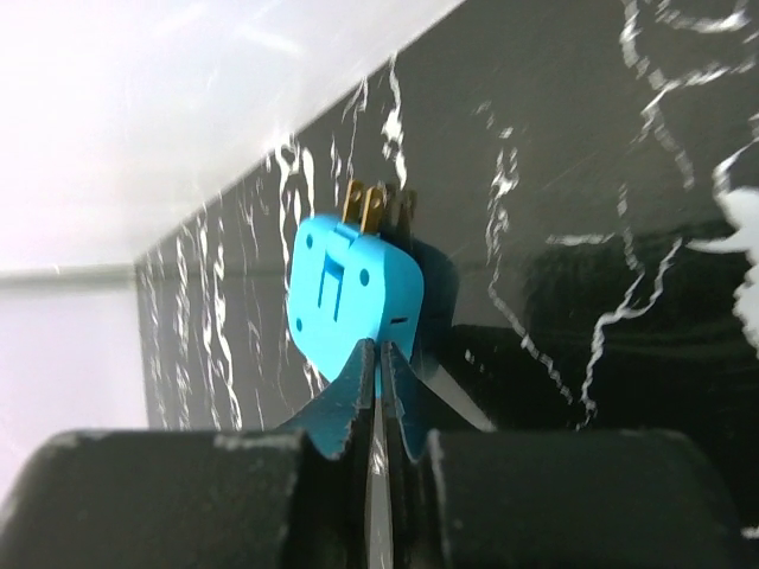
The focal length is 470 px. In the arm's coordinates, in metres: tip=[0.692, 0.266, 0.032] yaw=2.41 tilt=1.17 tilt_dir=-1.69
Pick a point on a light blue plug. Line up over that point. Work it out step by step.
Light blue plug: pixel (357, 289)
Going straight down, the gripper lands at: (413, 346)
Offset right in the image ≈ -0.004 m
Offset up in the image ≈ 0.019 m
Image right, in the arm's axes = (cos(yaw), sin(yaw)) = (cos(2.41), sin(2.41)) = (-0.744, 0.668)
Image up, in the arm's axes = (-sin(yaw), cos(yaw)) = (-0.668, -0.744)
Move = offset right × image right + offset up × image up = -0.004 × (-0.744, 0.668) + 0.019 × (-0.668, -0.744) = (-0.010, -0.017) m
New position = tip + move = (0.692, 0.266) + (-0.010, -0.017) = (0.682, 0.249) m
Distance to move = √((-0.010)² + (-0.017)²) = 0.01972 m
Lined up before the move (within 0.02 m)? 0.01972 < 0.02, so yes
